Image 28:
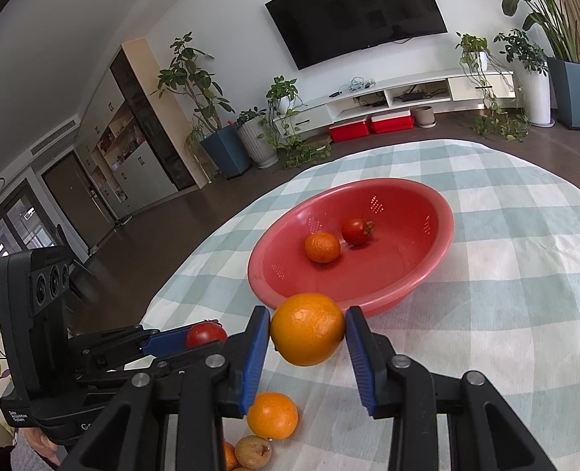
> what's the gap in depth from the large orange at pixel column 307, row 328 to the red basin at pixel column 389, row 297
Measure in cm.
about 4.2 centimeters
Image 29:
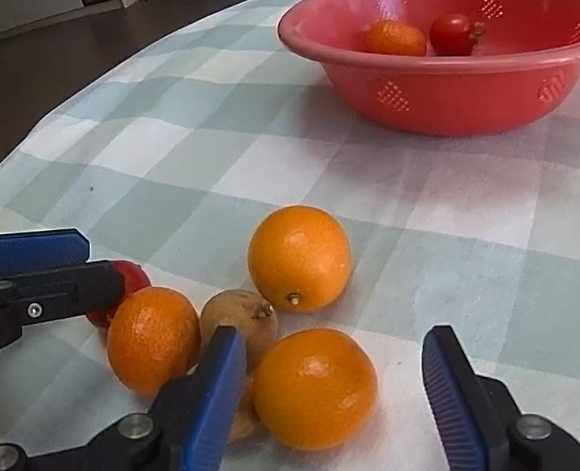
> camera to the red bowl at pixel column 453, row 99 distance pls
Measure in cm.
about 19.2 centimeters
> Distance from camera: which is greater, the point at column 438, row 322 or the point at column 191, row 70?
the point at column 191, row 70
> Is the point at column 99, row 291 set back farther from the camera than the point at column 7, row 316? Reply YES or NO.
YES
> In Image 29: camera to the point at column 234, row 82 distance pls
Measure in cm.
about 33.6 centimeters
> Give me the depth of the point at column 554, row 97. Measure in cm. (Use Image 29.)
about 19.5 centimeters
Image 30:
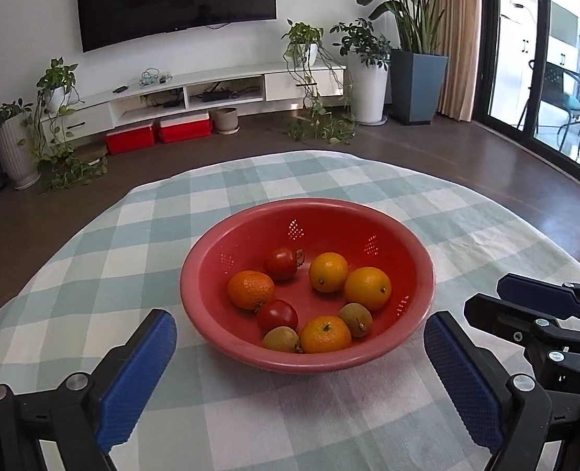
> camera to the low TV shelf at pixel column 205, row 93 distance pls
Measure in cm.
about 196.5 centimeters
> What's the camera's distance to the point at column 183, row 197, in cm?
about 44.9 centimeters
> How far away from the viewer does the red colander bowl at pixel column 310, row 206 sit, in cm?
about 32.0 centimeters
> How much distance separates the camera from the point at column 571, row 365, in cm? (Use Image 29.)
about 13.5 centimeters
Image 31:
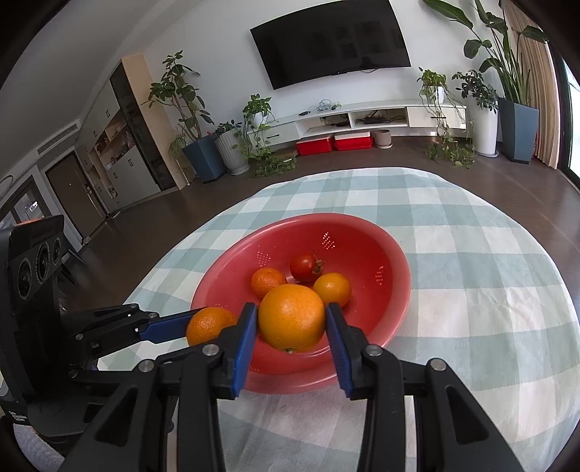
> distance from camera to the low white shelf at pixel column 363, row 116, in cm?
about 167.5 centimeters
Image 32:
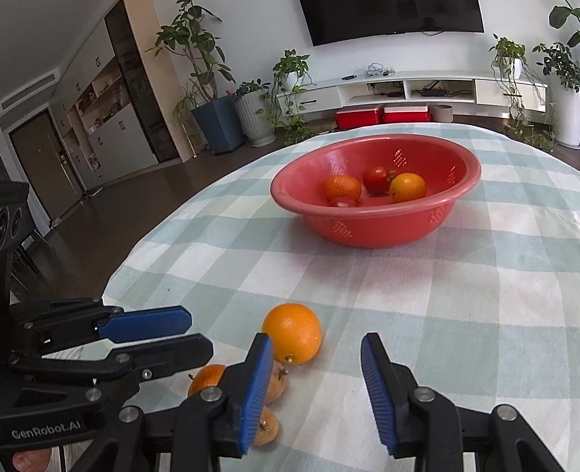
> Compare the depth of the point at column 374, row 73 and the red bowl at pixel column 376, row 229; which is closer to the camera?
the red bowl at pixel column 376, row 229
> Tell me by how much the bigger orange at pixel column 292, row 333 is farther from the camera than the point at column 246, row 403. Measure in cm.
about 8.7 centimeters
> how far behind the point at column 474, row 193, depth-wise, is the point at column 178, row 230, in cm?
about 12.3 centimeters
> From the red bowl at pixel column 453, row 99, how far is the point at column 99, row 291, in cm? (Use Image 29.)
about 16.4 centimeters
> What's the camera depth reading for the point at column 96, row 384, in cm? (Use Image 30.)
about 6.7 centimeters
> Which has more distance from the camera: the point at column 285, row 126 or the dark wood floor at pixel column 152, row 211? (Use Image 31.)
the dark wood floor at pixel column 152, row 211
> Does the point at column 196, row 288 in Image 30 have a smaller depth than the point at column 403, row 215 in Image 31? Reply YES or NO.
YES
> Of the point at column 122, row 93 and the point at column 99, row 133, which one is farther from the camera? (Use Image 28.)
the point at column 99, row 133
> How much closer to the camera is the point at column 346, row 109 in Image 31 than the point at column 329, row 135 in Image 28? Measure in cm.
62.7 centimeters
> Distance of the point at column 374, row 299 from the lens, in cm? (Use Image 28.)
about 15.1 centimeters
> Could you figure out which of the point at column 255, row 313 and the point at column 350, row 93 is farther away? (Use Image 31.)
the point at column 350, row 93
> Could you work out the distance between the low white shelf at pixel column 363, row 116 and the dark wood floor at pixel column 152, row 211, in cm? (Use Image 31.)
about 281.1 centimeters
